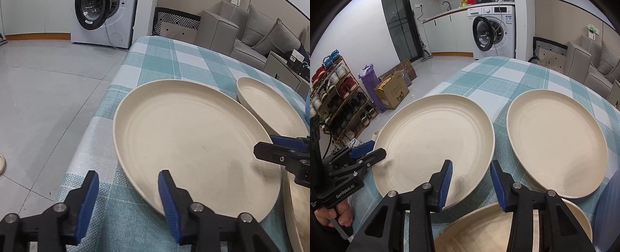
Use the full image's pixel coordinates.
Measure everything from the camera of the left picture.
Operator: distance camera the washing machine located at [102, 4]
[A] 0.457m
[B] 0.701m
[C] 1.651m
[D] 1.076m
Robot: D
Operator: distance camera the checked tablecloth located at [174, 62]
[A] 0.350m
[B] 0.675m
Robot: A
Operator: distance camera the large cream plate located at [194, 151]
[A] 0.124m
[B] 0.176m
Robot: B
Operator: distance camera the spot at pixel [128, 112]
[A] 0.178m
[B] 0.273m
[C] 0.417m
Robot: A
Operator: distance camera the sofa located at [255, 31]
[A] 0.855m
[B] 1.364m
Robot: B
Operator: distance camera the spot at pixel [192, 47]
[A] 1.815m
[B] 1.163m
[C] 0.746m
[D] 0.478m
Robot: D
